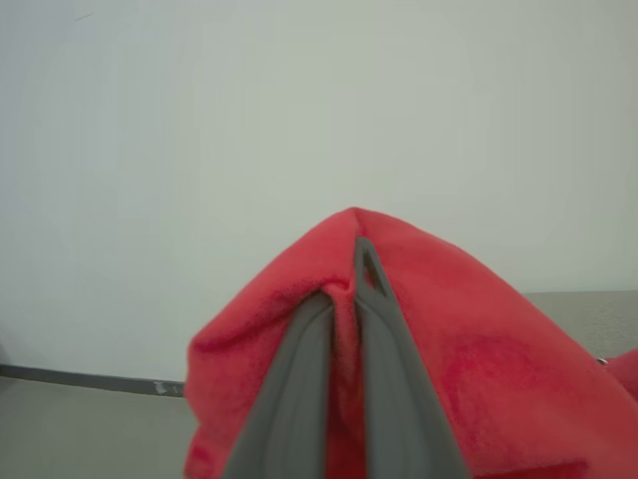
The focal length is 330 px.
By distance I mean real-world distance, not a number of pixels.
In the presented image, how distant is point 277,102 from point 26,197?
2.042 feet

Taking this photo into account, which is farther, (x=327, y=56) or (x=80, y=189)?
(x=80, y=189)

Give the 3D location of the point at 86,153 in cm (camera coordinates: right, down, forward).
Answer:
(-43.0, -16.1, 61.4)

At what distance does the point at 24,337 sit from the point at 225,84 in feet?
3.056

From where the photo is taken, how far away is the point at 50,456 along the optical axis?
69.3 centimetres

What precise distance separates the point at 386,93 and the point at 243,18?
0.222 metres

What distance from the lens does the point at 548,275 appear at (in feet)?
1.661

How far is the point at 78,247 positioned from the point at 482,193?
2.678 feet

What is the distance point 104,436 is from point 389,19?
97.2cm

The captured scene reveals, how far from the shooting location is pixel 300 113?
48.8 centimetres

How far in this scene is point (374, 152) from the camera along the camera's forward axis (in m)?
0.490

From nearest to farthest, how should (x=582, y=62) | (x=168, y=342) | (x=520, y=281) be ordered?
1. (x=582, y=62)
2. (x=520, y=281)
3. (x=168, y=342)

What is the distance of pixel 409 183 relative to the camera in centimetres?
50.1

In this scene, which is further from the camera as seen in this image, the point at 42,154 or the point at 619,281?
the point at 42,154

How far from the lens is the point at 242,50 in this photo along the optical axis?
46.5 centimetres

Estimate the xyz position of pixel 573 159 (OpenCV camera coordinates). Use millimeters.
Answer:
(356, -111, 434)

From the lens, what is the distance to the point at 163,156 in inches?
22.76

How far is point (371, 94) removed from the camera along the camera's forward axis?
0.454 meters

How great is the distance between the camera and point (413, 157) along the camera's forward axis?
1.581 feet

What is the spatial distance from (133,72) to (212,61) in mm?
141

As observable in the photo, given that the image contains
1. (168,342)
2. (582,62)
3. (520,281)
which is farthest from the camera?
(168,342)

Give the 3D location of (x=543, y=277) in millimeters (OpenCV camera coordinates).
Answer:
(364, 62, 510)

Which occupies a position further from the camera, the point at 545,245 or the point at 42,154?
the point at 42,154
